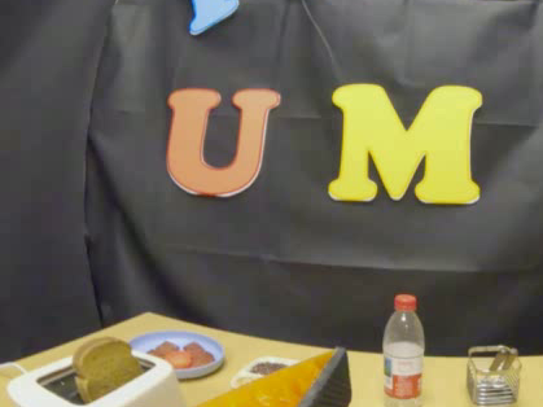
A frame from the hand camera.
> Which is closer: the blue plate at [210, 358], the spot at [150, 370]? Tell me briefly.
Looks like the spot at [150, 370].
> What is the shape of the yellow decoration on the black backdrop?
It is shaped like the capital letter M.
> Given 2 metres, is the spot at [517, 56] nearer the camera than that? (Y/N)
Y
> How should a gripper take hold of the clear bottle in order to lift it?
Gently around its sides
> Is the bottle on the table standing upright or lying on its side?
Standing upright
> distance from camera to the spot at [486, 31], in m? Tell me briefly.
It's 0.84 metres away.
